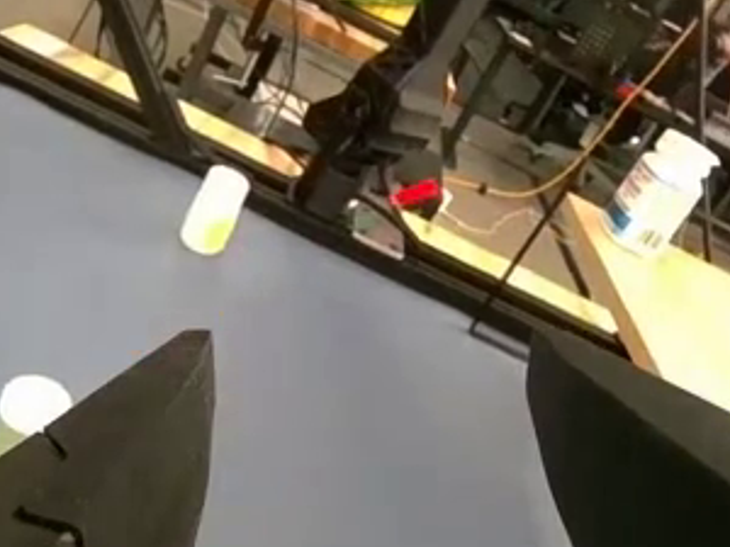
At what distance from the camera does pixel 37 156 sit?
59.2 centimetres

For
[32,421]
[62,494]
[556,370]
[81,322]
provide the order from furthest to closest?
[81,322] > [32,421] > [556,370] > [62,494]

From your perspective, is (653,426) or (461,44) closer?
(653,426)

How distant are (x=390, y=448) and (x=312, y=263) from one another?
20.8 cm

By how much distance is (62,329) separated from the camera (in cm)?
44.1

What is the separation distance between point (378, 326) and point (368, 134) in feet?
0.526

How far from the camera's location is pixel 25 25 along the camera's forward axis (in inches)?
30.48

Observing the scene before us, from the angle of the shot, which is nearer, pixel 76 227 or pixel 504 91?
pixel 76 227

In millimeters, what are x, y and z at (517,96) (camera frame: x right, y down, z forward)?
(727, -859, 3849)

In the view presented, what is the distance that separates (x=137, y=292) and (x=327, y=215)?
0.778 ft

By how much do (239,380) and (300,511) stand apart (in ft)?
0.319

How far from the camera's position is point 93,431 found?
74mm

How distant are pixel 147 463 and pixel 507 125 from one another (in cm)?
396.1

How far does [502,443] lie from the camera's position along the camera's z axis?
1.862ft

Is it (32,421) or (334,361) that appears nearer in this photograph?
(32,421)

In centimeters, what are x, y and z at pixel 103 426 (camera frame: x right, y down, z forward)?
(-2.5, 1.5, 7.5)

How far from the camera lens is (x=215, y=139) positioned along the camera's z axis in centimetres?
72.7

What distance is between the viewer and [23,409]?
304mm

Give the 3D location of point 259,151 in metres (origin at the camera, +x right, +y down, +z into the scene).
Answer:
(-0.105, -0.120, 0.772)

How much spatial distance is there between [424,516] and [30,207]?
32.6 cm

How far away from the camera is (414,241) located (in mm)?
736

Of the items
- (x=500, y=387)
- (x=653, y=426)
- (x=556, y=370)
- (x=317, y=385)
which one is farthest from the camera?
(x=500, y=387)

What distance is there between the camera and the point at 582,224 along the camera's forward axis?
1.875 ft
